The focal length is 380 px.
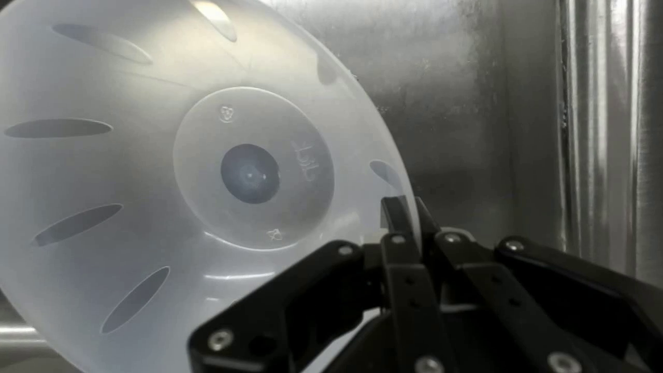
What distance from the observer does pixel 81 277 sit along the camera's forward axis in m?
0.207

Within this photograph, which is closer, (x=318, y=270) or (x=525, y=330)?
(x=525, y=330)

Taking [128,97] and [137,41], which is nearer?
[137,41]

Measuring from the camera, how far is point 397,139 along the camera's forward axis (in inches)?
12.47

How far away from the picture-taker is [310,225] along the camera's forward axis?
9.55 inches

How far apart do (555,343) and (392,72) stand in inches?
10.20

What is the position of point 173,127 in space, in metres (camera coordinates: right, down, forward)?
(-0.096, -0.032, 0.225)

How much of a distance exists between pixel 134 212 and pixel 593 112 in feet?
0.826

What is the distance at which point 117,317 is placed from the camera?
0.210 m

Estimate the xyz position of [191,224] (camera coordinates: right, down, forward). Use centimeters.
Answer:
(-9.3, 2.7, 24.6)

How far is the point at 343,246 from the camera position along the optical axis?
0.400 feet

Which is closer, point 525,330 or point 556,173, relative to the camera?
point 525,330

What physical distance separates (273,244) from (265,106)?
0.090 m

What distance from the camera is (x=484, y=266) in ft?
0.332

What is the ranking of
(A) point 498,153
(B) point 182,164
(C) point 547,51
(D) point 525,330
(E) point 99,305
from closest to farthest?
(D) point 525,330
(C) point 547,51
(E) point 99,305
(B) point 182,164
(A) point 498,153

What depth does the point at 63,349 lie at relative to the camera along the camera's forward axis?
0.189m

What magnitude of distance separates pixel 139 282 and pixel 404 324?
0.643ft

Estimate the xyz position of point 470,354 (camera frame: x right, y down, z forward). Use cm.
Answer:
(2.9, 3.7, 8.2)

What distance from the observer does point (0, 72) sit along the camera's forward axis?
0.163m

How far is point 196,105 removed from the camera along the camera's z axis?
220 mm

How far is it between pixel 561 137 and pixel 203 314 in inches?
8.64

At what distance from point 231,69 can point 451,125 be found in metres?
0.182

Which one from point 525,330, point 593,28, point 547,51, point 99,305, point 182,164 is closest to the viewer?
point 525,330
